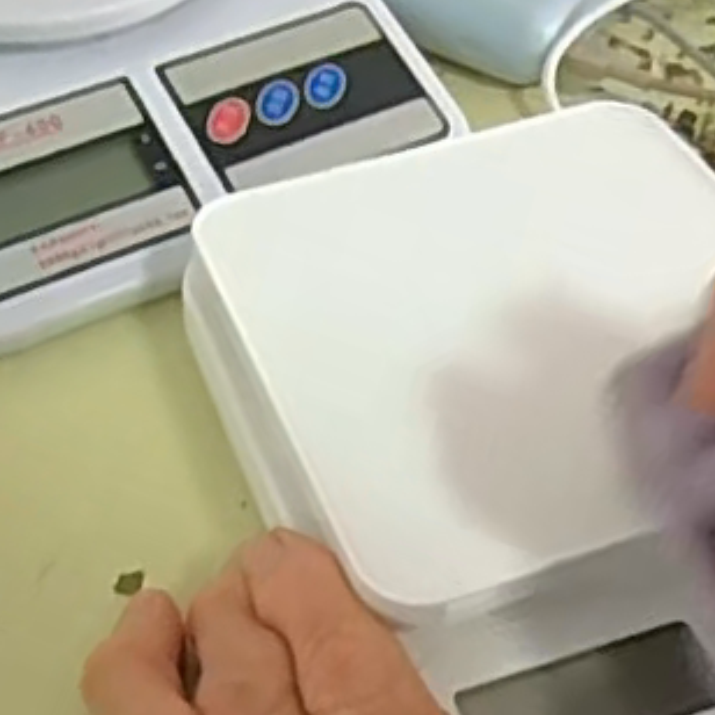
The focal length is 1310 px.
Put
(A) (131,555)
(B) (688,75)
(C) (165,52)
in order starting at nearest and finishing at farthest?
(A) (131,555)
(C) (165,52)
(B) (688,75)

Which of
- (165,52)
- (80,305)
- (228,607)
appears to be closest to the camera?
(228,607)

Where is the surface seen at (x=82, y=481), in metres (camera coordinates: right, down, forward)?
(-0.065, 0.029, 0.307)

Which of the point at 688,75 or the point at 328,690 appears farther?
the point at 688,75

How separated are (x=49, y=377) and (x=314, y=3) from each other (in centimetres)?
14.3

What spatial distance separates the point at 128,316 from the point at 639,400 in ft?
0.529

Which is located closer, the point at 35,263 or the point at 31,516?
the point at 31,516

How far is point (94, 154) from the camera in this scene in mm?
349

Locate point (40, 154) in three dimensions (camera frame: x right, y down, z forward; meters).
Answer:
(-0.085, -0.055, 0.346)

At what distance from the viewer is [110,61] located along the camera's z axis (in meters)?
0.366

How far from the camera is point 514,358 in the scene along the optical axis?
0.923 feet

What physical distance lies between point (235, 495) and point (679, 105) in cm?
19.0

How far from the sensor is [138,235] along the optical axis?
13.33 inches

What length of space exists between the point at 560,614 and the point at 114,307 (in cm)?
14.2

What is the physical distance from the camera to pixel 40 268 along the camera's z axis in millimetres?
330

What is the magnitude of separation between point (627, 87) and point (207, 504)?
192 mm

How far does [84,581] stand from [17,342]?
0.072 meters

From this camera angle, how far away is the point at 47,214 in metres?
0.339

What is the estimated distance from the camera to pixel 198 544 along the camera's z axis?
0.289 metres

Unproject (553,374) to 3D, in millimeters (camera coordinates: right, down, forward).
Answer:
(41, 3, 278)

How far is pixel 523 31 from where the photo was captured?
1.298 feet

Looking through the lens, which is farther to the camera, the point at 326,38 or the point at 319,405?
the point at 326,38

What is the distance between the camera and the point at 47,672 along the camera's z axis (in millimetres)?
269
